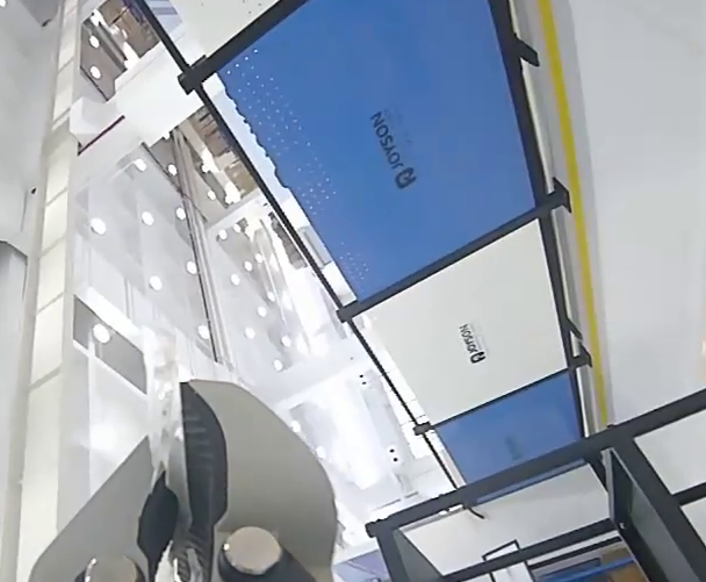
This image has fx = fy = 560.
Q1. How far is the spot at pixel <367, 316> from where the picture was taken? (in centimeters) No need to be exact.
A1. 289

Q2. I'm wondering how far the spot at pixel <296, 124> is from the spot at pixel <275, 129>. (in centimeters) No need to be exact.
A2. 8

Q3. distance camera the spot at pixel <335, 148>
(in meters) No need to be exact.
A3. 2.46

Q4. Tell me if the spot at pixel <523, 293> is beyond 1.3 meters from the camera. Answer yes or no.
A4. yes

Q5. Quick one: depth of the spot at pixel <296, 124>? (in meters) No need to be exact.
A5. 2.35

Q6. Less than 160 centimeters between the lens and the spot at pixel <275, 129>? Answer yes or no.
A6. no

